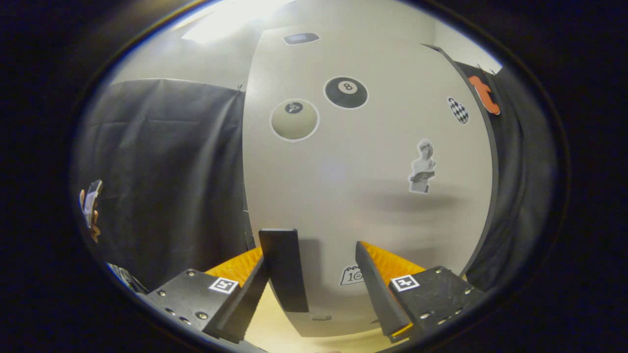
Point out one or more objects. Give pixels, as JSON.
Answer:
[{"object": "shut cabinet door", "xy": [362, 196]}]

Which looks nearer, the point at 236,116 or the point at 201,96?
the point at 201,96

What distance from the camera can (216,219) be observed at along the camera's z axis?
2.348ft

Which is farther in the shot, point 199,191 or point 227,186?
point 227,186

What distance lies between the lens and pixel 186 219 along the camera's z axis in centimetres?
56.0

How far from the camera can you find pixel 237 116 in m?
0.85

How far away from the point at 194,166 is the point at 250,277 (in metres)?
0.80

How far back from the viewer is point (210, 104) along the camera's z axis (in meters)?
0.67

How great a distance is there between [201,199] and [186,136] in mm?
376

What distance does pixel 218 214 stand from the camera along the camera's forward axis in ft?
2.39

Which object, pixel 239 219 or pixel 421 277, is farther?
pixel 239 219

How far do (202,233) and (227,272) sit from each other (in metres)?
0.78

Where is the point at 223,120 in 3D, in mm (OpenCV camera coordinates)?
(-552, -420, 757)

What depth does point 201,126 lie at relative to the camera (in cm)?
63.9

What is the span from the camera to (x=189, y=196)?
593 millimetres

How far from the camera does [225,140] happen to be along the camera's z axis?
0.78 meters

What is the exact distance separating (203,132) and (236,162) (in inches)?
11.56

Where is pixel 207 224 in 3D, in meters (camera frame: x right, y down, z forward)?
(-0.567, 0.246, 0.662)
